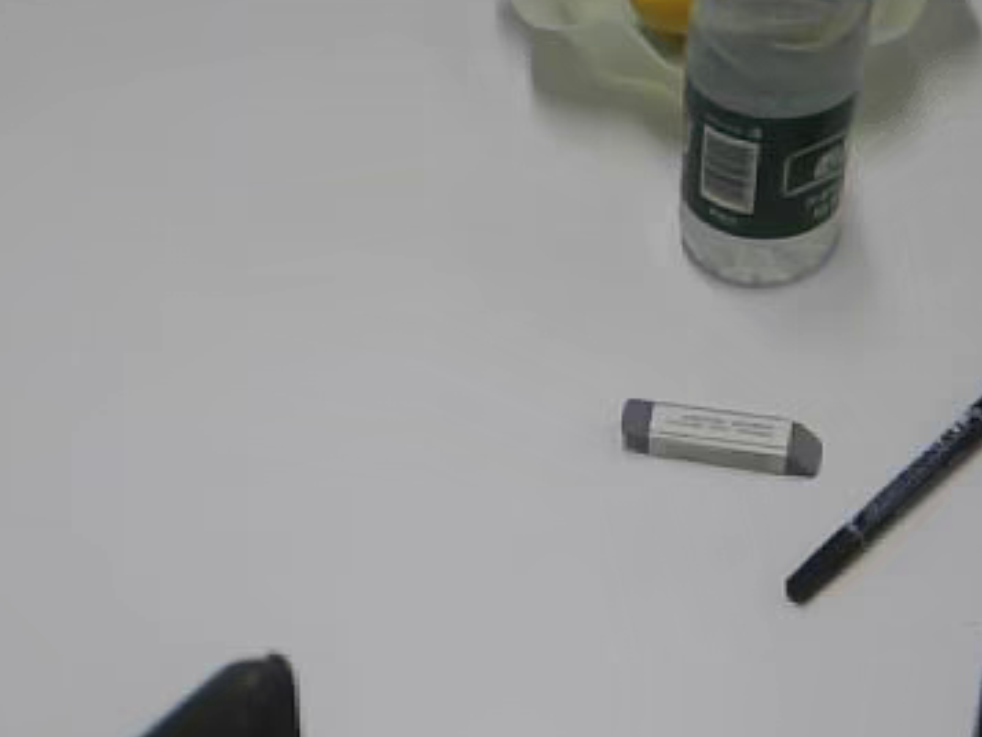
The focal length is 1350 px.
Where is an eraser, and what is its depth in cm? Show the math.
Position in the image: (774, 444)
Edge pixels: (621, 423), (820, 451)
Apparent span = sqrt((820 - 621)^2 + (451 - 423)^2) = 201 px
Real span ≈ 6.5 cm
Depth = focal length * real span / apparent span = 1350 * 6.5 / 201 = 43.7 cm
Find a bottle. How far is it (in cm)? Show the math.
Position in the image: (779, 15)
Edge pixels: (695, 19), (864, 43)
Apparent span = sqrt((864 - 695)^2 + (43 - 19)^2) = 171 px
Real span ≈ 5.3 cm
Depth = focal length * real span / apparent span = 1350 * 5.3 / 171 = 41.8 cm
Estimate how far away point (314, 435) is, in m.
0.454
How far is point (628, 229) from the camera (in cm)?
51.6
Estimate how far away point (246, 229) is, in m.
0.521
